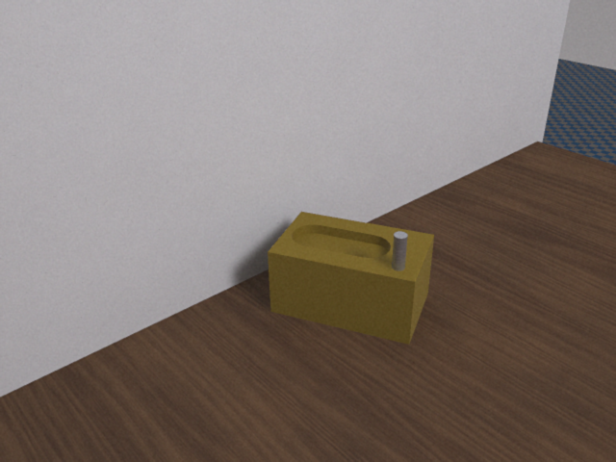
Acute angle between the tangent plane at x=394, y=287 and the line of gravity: 0 degrees
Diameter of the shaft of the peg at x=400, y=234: 9 millimetres
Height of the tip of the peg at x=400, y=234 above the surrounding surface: 25 millimetres
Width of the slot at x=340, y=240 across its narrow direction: 31 millimetres
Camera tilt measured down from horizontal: 30 degrees
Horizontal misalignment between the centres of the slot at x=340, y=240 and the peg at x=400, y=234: 51 millimetres
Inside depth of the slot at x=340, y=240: 8 millimetres
